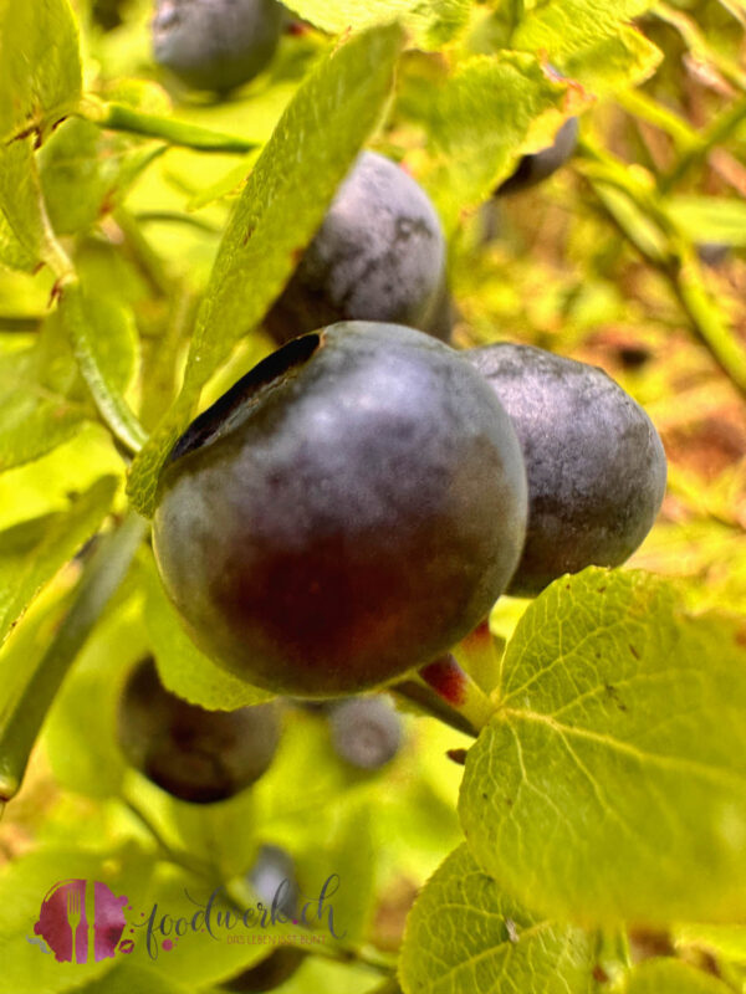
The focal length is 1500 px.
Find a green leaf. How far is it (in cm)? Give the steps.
Position in the image: (277, 216)
Edge pixels: (132, 500), (378, 30)
Span in pixels = √((378 - 132)² + (500 - 30)²) = 530 px
True span ≈ 1.2 cm
Distance = focal length × true span / span in pixels = 1500 × 1.2 / 530 = 3.4 cm
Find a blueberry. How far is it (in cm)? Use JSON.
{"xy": [343, 512], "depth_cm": 3.5}
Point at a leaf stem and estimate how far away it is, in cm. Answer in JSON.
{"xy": [162, 128], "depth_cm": 4.9}
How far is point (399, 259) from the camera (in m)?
0.050
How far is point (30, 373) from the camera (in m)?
0.050
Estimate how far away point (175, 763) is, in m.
0.059
